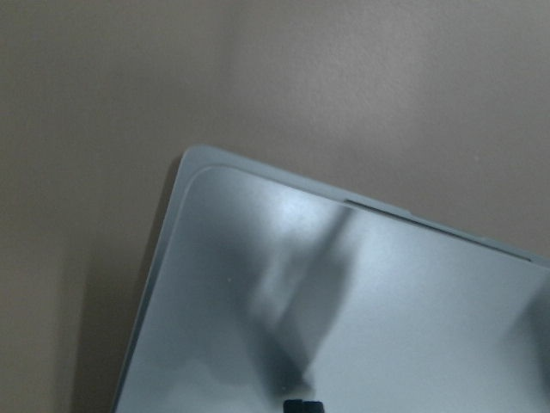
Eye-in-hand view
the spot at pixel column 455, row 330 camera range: 8.8 inches
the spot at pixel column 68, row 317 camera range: 6.8 inches
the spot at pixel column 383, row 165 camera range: 8.5 inches
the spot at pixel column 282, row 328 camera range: 7.6 inches
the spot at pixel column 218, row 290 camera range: 7.3 inches
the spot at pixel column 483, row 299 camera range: 9.0 inches
